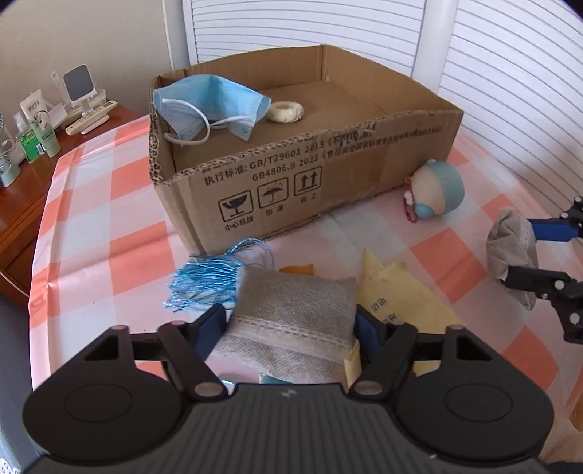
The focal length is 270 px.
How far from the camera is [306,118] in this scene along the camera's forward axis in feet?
0.88

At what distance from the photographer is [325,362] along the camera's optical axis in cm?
11.6

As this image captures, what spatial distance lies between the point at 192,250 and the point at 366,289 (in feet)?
0.38

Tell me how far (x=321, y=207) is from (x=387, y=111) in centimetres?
17.9

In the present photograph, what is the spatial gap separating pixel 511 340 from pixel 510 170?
1.164 feet

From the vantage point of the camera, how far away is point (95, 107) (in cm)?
48.5

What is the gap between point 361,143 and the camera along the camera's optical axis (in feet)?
0.54

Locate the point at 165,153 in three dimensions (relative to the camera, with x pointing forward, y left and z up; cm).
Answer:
(17.8, 9.1, 6.8)

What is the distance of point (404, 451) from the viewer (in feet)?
0.12

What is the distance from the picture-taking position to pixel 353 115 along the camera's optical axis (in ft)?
0.92

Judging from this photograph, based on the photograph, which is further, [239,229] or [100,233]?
[100,233]

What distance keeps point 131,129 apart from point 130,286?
253 mm

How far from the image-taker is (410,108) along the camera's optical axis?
0.800 feet

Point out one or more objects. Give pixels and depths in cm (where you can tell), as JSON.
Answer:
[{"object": "beige pouch", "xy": [295, 321], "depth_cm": 12.4}, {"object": "yellow cloth", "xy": [400, 310], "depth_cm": 16.1}, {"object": "pale ring", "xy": [284, 111]}, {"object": "face mask", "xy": [211, 106], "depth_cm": 25.0}, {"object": "box", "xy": [310, 175], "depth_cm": 16.7}, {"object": "blue tassel", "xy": [204, 282], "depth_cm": 17.6}]

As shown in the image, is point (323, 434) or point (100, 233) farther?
point (100, 233)

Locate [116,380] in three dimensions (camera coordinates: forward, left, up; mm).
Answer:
(54, 45, -35)

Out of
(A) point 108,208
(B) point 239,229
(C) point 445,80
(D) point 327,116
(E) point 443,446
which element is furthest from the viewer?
(C) point 445,80

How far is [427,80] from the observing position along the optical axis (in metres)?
0.35
